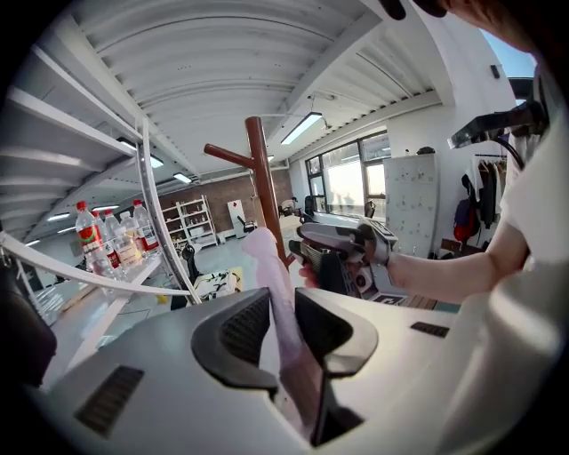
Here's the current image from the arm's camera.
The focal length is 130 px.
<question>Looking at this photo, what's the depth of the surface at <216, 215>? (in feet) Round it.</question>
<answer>15 feet</answer>
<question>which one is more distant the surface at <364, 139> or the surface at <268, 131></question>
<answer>the surface at <364, 139></answer>
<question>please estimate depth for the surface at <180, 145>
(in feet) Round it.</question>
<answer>6 feet</answer>
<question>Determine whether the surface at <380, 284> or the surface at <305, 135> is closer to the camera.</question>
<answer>the surface at <380, 284></answer>
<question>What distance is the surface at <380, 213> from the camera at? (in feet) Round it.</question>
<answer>10 feet</answer>
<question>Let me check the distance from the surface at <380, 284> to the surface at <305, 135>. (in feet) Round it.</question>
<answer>13 feet</answer>
